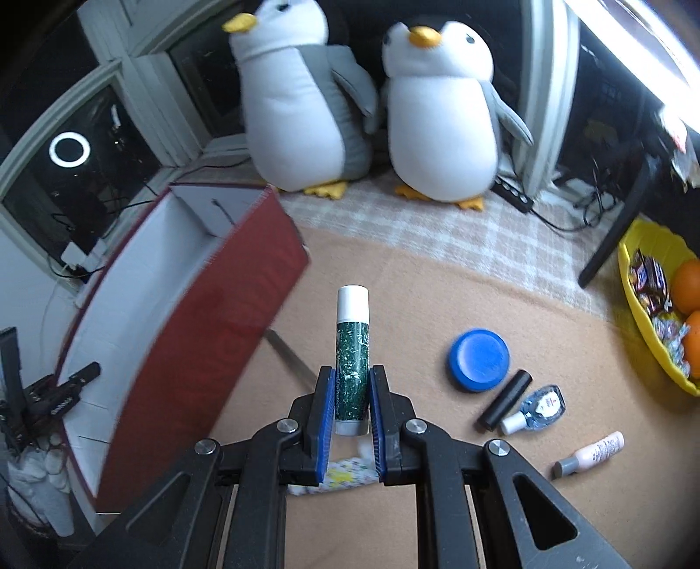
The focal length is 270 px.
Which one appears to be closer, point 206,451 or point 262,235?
point 206,451

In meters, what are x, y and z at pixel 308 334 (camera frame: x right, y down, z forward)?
(-0.039, 0.027, 0.238)

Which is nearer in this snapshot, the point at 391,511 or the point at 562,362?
the point at 391,511

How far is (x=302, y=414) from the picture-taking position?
8.6 cm

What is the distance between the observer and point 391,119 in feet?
0.750

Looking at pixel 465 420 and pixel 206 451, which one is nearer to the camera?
pixel 206 451

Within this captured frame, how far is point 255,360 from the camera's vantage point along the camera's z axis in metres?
0.236

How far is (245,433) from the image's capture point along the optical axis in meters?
0.203

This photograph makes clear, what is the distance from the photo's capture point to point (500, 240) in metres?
0.248

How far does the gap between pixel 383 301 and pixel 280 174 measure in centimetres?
21.2

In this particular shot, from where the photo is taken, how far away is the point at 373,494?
164 millimetres

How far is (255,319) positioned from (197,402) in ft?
0.289

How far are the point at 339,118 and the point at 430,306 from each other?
22.4 centimetres

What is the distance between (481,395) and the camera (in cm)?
18.4

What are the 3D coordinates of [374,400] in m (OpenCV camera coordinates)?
(0.009, 0.036, 0.095)

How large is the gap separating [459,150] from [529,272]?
137mm

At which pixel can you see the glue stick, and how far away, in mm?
(351,355), 118 mm

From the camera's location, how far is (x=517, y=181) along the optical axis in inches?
10.99
